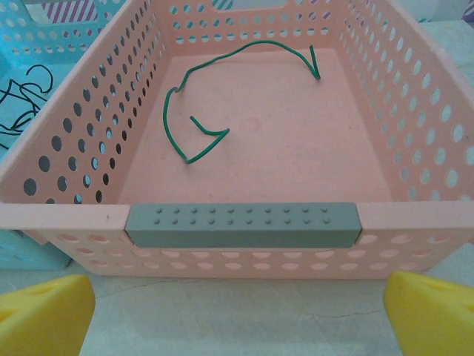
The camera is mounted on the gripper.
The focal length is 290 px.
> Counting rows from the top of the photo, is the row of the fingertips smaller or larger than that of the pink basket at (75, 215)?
Larger
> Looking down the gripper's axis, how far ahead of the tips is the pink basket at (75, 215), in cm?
2.0 cm
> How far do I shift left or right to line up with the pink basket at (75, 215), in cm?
Left: 5.9 cm
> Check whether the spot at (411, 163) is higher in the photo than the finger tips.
Yes
